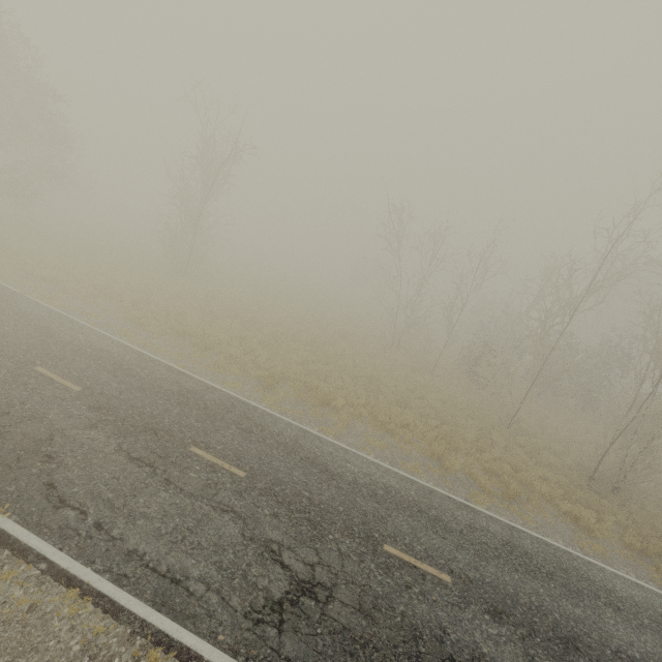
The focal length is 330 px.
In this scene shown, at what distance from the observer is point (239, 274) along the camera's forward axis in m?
33.8

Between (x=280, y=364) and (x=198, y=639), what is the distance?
39.1 ft

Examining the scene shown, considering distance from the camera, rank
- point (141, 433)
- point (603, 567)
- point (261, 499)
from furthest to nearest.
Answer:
point (603, 567), point (141, 433), point (261, 499)

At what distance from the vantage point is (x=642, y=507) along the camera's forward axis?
52.1 feet

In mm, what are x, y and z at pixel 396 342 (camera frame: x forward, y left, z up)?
(28250, -5606, -1015)

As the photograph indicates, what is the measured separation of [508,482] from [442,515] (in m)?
5.09

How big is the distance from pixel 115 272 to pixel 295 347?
1323cm

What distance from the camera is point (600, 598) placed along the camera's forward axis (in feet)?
30.6

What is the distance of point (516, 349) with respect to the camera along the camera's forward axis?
77.2 ft

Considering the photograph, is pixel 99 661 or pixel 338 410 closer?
pixel 99 661

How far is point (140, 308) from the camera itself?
18453mm

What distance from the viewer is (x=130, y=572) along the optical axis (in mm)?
6172

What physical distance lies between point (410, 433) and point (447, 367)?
13.8 meters

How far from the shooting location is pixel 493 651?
6.95 m

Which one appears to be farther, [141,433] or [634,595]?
[634,595]

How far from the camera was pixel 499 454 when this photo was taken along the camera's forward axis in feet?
51.9

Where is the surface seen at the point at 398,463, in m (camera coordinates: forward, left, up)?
(12.65, -2.59, -5.08)

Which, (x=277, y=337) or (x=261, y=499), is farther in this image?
(x=277, y=337)

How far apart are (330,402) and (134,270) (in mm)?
18209

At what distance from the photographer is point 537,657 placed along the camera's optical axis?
23.4 feet

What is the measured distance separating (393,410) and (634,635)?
9988mm

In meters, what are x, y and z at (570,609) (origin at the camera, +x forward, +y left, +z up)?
(8.59, -6.21, -7.23)

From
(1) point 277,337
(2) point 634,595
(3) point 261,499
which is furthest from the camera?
(1) point 277,337
